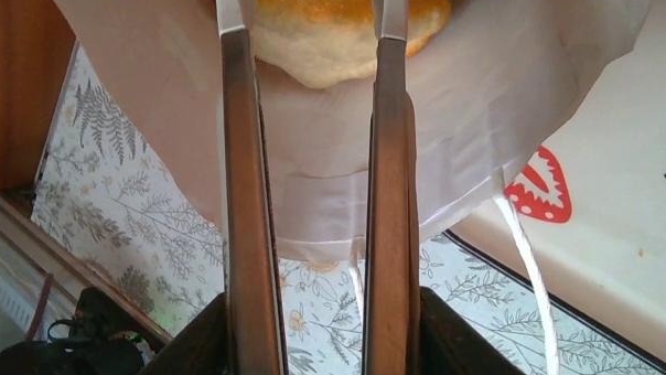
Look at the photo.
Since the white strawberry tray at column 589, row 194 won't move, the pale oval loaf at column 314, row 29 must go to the right in the image to meet it.
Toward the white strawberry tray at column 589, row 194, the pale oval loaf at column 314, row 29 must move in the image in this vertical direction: down.
